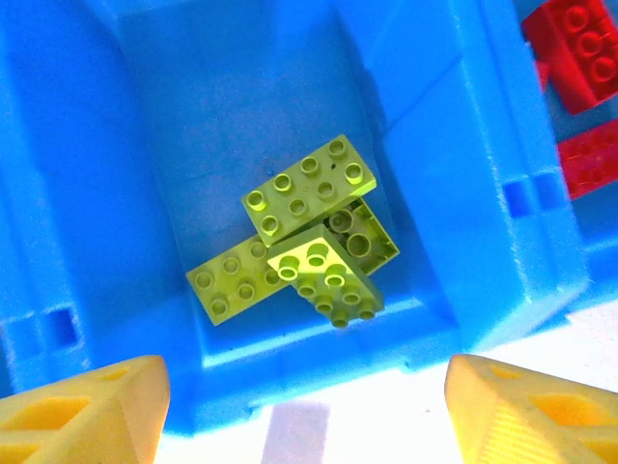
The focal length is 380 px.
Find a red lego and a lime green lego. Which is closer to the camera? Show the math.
Red lego: pixel (589, 155), depth ≈ 21.2 cm
Lime green lego: pixel (333, 176), depth ≈ 18.9 cm
Compare the depths: 18.9 < 21.2
Closer to the camera: lime green lego
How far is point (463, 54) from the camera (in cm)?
11.5
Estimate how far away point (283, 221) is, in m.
0.189
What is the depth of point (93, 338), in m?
0.112
